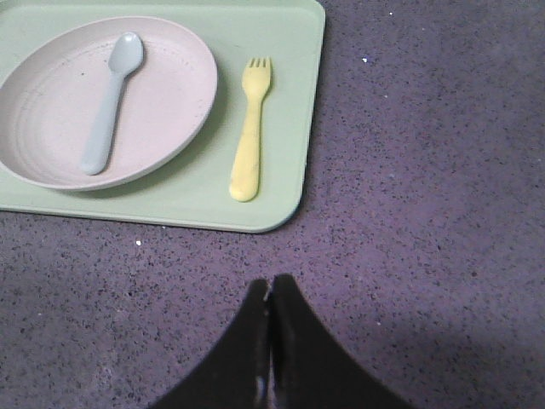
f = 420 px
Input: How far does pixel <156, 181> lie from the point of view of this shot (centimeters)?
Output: 33.9 cm from the camera.
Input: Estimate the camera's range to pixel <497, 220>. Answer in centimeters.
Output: Pixel <497, 220> sits about 29.7 cm away.
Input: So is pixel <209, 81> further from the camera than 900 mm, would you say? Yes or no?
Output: No.
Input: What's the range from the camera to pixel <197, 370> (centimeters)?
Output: The camera is 7.2 cm from pixel <197, 370>.
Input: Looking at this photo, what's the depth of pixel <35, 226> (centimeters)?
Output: Close to 33.0 cm.
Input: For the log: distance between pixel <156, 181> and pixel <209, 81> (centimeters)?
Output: Best guess: 10.1 cm.
